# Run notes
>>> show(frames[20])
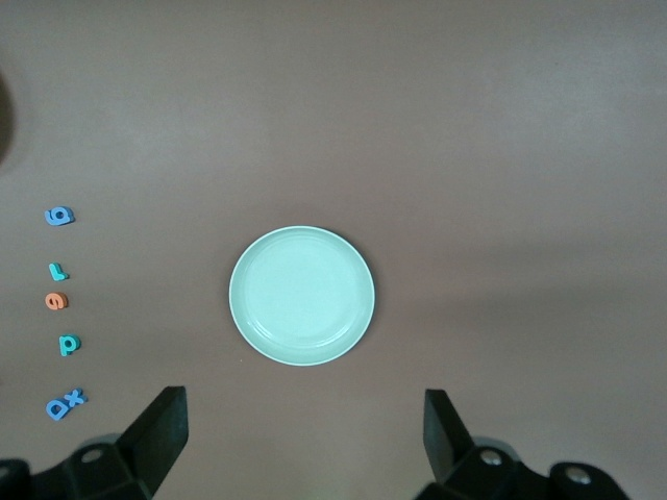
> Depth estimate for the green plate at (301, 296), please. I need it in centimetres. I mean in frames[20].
57.1
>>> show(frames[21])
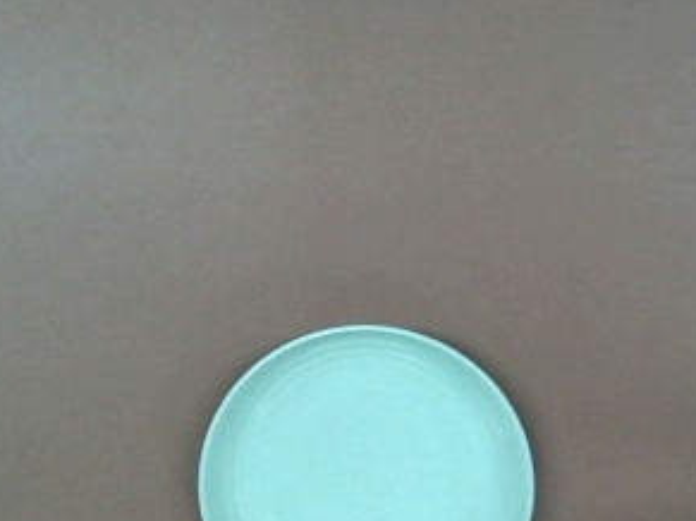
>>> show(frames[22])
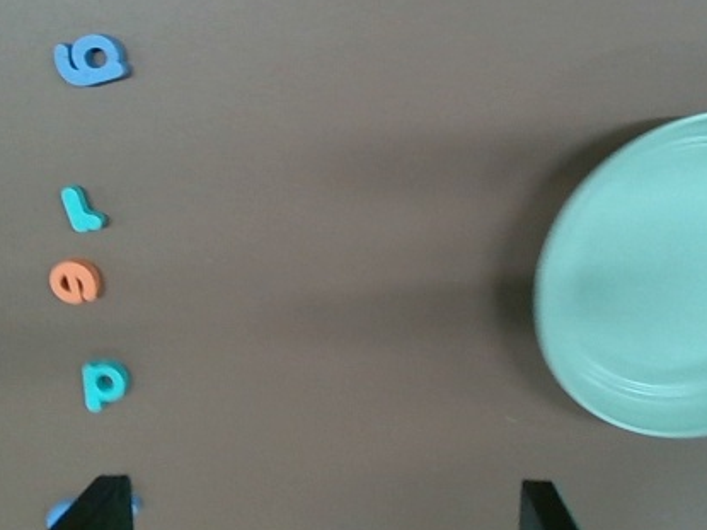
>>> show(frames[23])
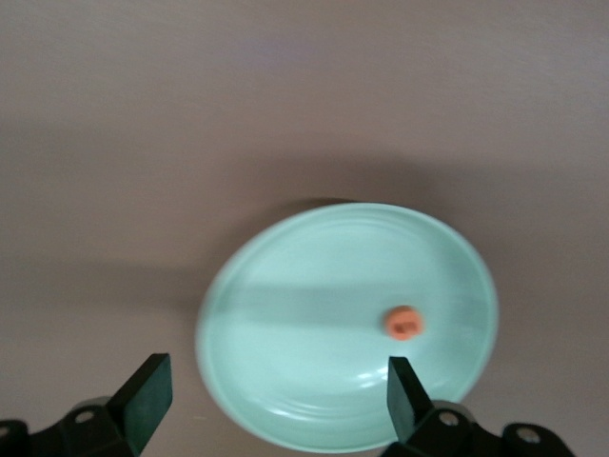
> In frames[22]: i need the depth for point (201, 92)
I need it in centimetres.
35.4
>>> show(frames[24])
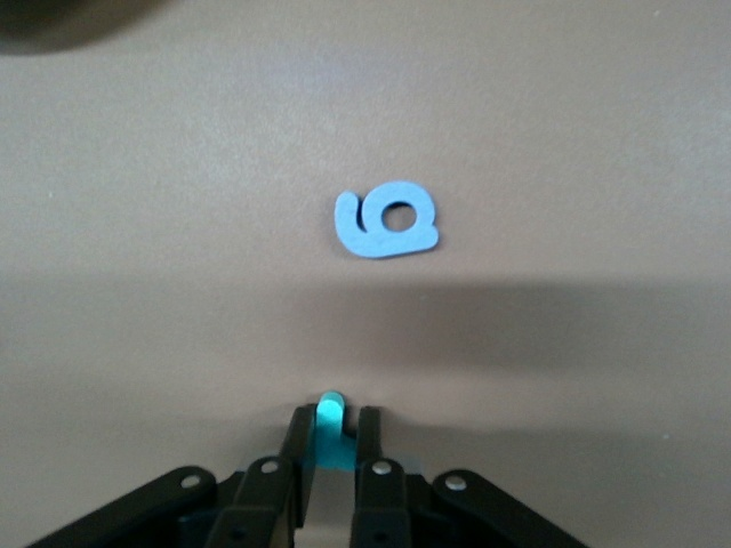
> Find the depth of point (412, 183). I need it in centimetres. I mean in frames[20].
54.1
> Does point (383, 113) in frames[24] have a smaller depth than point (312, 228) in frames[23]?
yep
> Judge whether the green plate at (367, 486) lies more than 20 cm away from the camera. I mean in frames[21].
yep
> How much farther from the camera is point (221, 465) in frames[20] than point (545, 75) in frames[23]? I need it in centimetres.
41.3
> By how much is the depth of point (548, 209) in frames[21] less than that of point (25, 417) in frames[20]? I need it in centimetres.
8.3
